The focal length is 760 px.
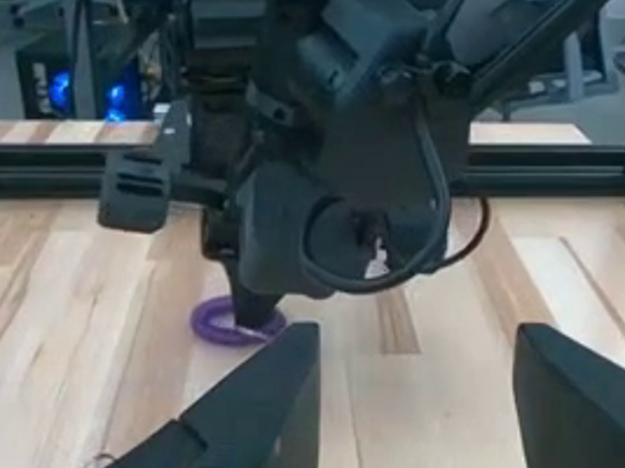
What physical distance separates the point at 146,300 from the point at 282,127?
21.9cm

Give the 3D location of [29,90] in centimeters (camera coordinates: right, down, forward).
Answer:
(-86.6, -44.2, 236.9)

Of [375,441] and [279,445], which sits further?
[375,441]

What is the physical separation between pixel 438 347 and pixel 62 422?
0.210m

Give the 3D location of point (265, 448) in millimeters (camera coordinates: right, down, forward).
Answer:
(-4, 19, 69)

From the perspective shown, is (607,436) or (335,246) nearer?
(607,436)

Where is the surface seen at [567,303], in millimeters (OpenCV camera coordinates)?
(167, 45, 486)

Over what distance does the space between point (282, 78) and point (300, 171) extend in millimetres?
42

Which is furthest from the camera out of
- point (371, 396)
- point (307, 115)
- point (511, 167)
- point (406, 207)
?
point (511, 167)

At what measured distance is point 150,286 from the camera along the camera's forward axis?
19.92 inches

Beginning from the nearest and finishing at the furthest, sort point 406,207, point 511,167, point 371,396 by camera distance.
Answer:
point 406,207 < point 371,396 < point 511,167

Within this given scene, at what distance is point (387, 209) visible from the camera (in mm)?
331

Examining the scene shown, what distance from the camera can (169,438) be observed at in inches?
2.81

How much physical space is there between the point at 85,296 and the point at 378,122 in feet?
0.904

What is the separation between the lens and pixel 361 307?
0.483 metres

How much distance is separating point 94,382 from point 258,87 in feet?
0.661

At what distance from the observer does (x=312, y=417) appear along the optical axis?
0.092m

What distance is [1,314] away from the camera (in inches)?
18.68

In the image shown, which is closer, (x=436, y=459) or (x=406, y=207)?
(x=406, y=207)

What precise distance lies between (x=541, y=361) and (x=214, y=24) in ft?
0.910

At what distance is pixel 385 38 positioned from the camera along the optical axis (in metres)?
0.277

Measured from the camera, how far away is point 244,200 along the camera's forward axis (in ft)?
1.128

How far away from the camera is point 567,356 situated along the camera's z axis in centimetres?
9.2
